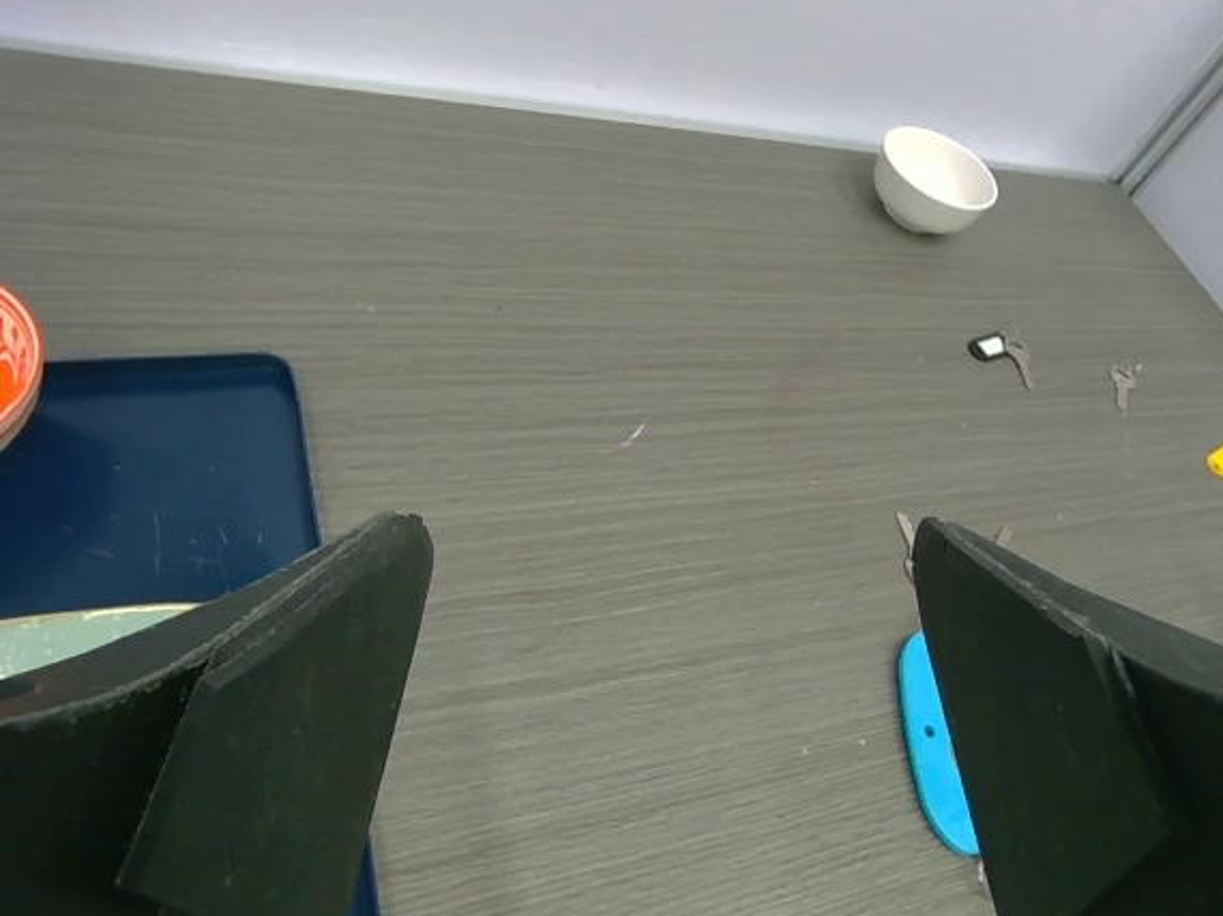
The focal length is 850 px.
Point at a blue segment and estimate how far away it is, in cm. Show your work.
Pixel: (923, 711)
Endpoints: (903, 646), (956, 850)
Span in the image = √((956 - 903)² + (850 - 646)²) = 211 px
Physical span ≈ 10.5 cm
Depth = focal length · physical span / span in the image = 850 · 10.5 / 211 = 42.3 cm
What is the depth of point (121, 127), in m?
0.524
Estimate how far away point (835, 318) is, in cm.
63.7
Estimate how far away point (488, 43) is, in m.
0.653
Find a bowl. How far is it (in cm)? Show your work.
Pixel: (936, 185)
Endpoints: (875, 165), (991, 203)
Span in the image = √((991 - 875)² + (203 - 165)²) = 122 px
Physical span ≈ 10.8 cm
Depth = focal length · physical span / span in the image = 850 · 10.8 / 122 = 75.2 cm
